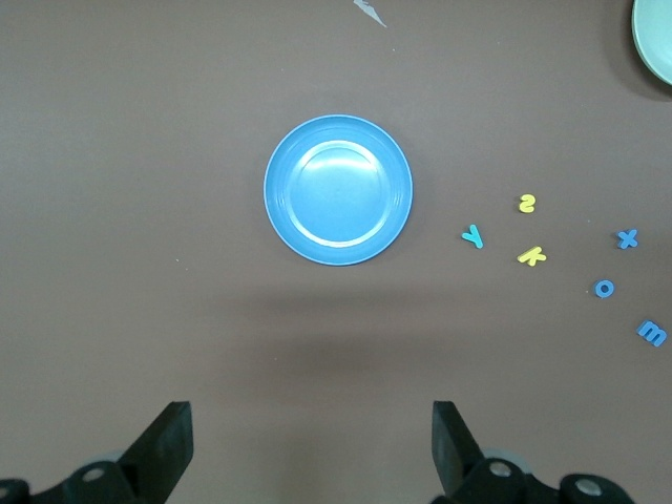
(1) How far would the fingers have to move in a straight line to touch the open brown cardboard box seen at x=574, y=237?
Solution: I can't find the open brown cardboard box in this picture.
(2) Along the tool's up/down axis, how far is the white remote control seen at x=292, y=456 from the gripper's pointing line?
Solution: This photo doesn't show any white remote control.
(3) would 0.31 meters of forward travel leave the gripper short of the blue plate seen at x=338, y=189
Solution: yes
